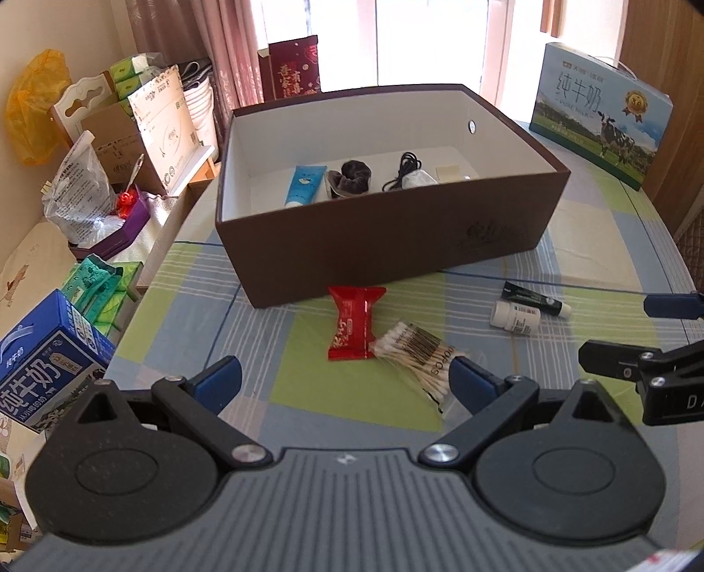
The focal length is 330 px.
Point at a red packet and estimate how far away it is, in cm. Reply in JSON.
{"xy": [350, 342], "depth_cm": 28.3}
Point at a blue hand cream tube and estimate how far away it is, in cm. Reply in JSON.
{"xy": [306, 179], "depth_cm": 43.9}
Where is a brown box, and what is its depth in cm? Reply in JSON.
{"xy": [287, 255], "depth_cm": 27.4}
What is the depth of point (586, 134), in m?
0.47
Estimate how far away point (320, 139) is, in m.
0.45
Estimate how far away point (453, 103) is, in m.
0.43
